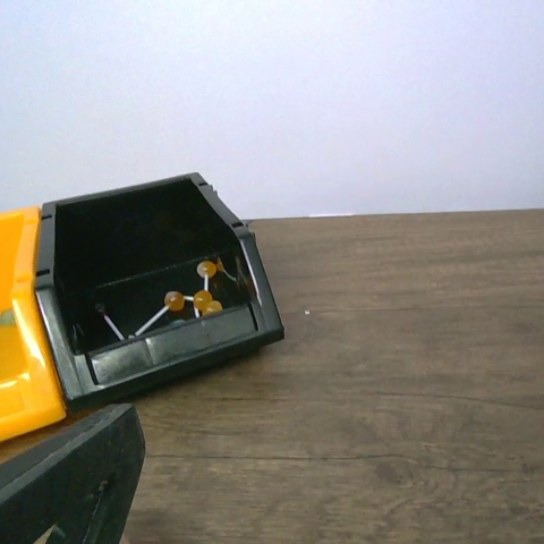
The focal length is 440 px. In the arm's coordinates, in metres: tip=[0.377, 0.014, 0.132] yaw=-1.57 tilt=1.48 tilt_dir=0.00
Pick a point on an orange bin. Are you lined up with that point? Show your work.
Orange bin: at (17, 382)
Spot straight below the gripper: below the image
Error right in the image ≈ -0.167 m
Error up in the image ≈ 0.096 m
Image right, in the arm's axes = (cos(yaw), sin(yaw)) = (cos(-1.57), sin(-1.57)) = (0.001, -1.000)
Image up, in the arm's axes = (-sin(yaw), cos(yaw)) = (1.000, 0.001)
Move = error right × image right + error up × image up = -0.167 × (0.001, -1.000) + 0.096 × (1.000, 0.001) = (0.096, 0.167) m
New position = tip + move = (0.377, 0.014) + (0.096, 0.167) = (0.473, 0.181) m
Length of the move = √(0.096² + 0.167²) = 0.193 m
Lined up (within 0.02 m)? 0.193 ≥ 0.02, so no
